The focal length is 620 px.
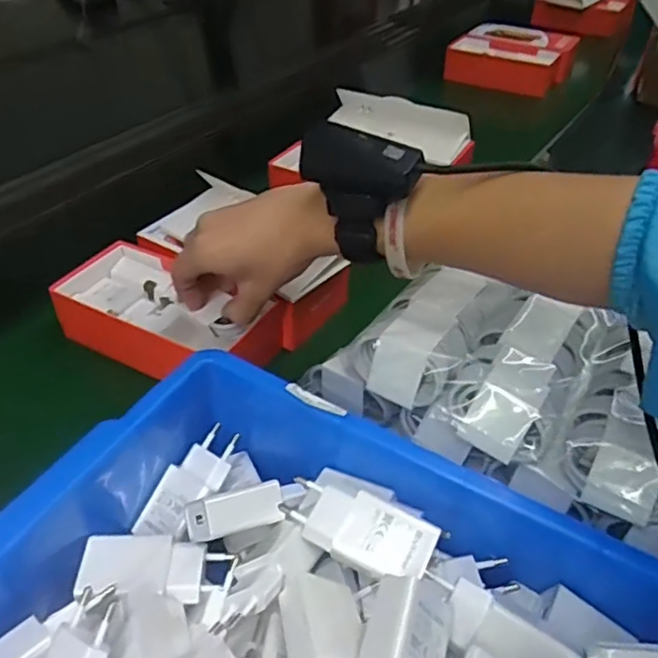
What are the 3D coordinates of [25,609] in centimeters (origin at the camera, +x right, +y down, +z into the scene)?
(-15.0, 13.8, 30.6)

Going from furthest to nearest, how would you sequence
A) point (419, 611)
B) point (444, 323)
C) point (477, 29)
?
point (477, 29) > point (444, 323) > point (419, 611)

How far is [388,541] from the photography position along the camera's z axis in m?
0.314

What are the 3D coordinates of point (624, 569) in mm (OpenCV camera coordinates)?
(147, 120, 310)

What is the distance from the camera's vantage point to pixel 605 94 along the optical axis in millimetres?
1042

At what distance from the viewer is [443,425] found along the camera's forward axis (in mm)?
391

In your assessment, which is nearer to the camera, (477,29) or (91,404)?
(91,404)

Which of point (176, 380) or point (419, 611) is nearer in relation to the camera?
point (419, 611)

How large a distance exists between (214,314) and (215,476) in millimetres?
145

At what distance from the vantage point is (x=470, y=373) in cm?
38.9

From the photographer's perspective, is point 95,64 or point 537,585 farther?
point 95,64

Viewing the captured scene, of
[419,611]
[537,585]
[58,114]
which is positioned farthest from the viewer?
[58,114]

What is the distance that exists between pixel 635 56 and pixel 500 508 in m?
0.901

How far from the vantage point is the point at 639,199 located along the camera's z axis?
30.7cm

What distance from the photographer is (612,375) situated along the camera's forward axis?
395 millimetres

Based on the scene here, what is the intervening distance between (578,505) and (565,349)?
0.341 ft

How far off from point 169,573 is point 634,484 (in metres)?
0.257

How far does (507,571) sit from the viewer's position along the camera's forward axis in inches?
13.99

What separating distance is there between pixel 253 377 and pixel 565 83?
909 millimetres

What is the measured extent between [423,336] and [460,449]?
0.246ft

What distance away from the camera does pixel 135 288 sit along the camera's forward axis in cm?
57.0

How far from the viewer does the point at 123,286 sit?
569mm

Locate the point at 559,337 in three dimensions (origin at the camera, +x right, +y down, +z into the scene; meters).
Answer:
(0.155, 0.006, 0.419)
